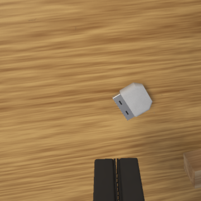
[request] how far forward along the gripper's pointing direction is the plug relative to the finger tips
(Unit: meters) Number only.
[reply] 0.080
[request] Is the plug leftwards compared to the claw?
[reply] no
